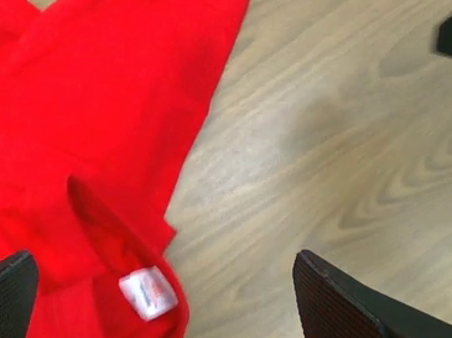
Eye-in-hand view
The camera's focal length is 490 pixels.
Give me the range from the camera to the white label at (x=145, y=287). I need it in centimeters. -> That's 26.7 centimeters.
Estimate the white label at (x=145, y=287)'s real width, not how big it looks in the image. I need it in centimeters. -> Roughly 2.4 centimeters.
